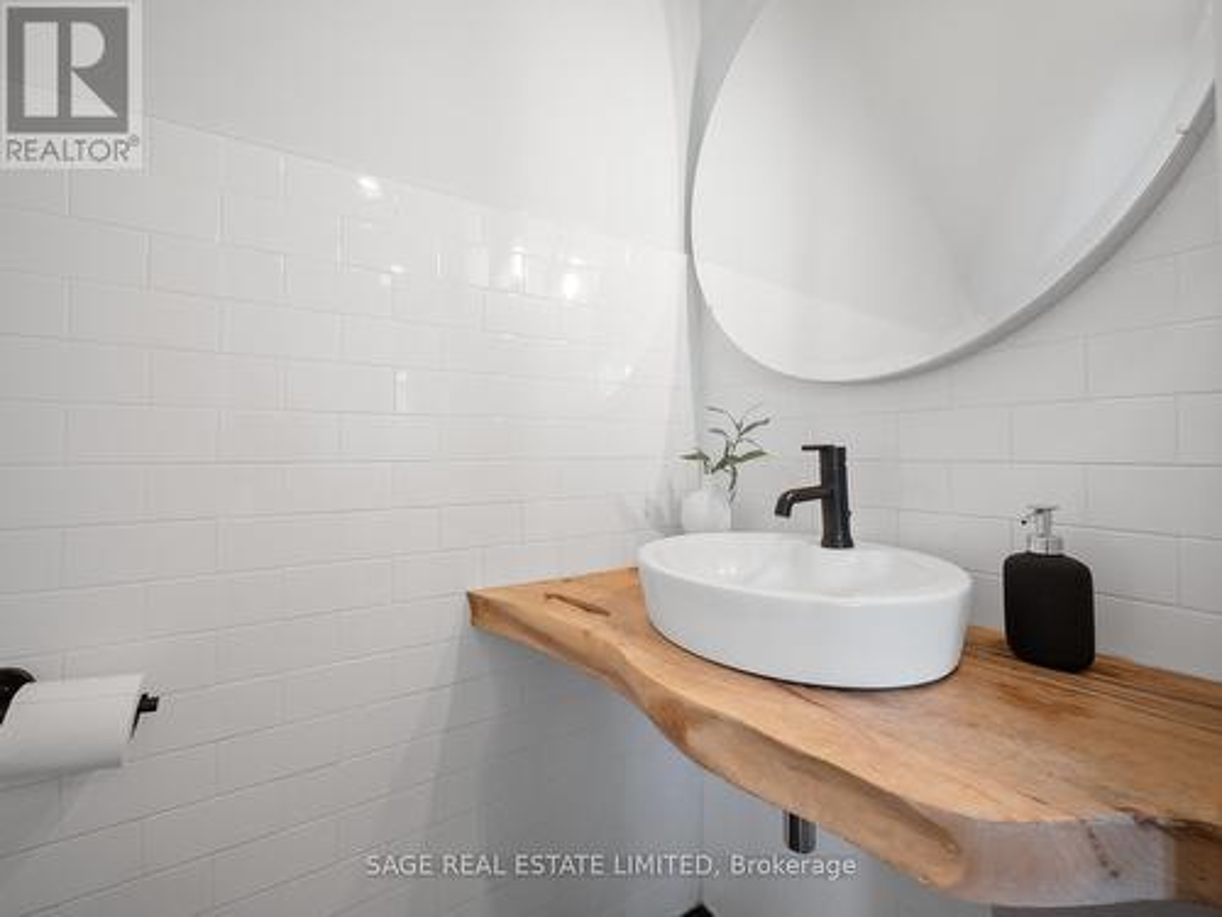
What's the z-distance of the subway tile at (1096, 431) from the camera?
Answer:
81.1 centimetres
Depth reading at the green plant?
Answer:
128.1 centimetres
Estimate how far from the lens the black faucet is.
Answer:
94.3 centimetres
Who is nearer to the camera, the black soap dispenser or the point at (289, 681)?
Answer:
the black soap dispenser
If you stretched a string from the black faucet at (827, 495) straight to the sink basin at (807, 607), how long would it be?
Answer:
29.5 centimetres
